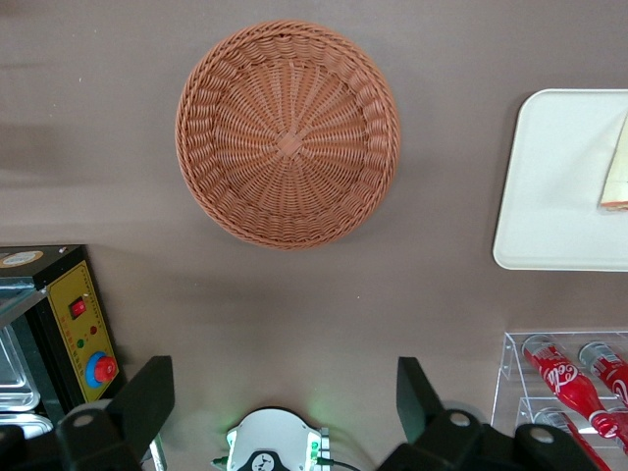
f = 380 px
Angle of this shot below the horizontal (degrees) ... 69
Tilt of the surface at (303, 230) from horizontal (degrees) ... 60
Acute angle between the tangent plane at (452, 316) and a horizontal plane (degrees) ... 0
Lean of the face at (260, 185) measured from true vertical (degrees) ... 86
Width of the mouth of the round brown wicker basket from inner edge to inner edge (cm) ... 27
